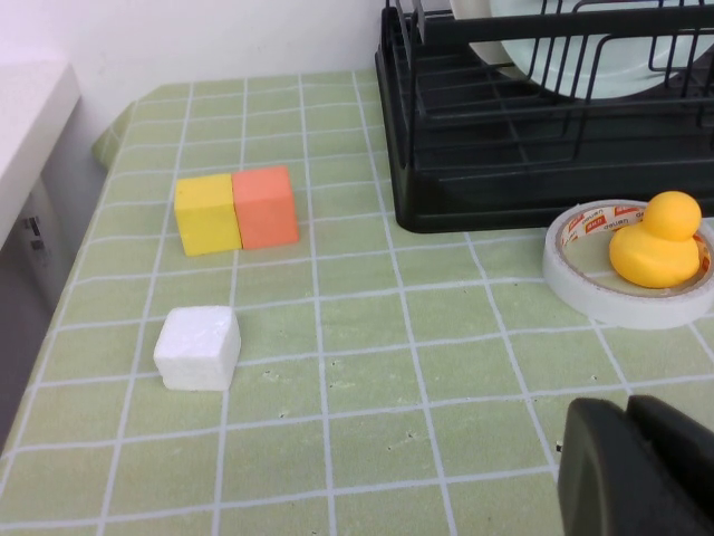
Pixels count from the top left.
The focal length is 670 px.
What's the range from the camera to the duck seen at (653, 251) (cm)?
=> Estimated at 38.3 centimeters.
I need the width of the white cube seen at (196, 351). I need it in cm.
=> roughly 4.3 centimeters
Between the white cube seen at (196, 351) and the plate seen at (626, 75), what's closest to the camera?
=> The white cube is nearer.
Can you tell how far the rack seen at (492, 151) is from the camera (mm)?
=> Its depth is about 477 millimeters.
